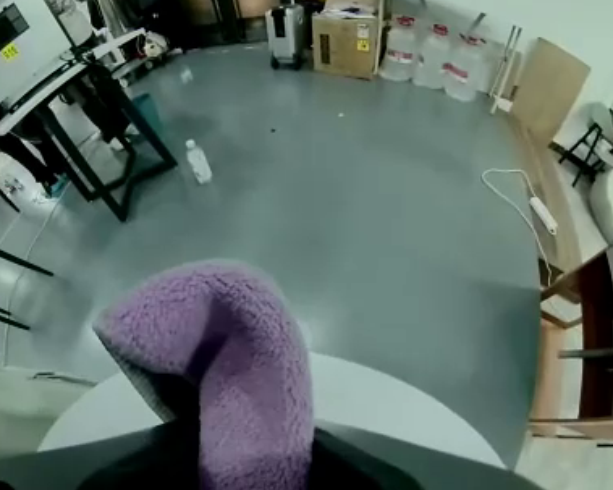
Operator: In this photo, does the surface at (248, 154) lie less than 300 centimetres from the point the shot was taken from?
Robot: Yes
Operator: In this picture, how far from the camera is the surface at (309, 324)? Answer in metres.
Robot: 0.847 metres
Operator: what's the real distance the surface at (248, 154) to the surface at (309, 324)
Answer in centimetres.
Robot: 104.4 centimetres
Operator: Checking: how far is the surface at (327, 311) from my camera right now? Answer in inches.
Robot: 34.5 inches
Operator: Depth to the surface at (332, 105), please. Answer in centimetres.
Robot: 171.3 centimetres
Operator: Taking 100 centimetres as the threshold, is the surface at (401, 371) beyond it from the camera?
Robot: No
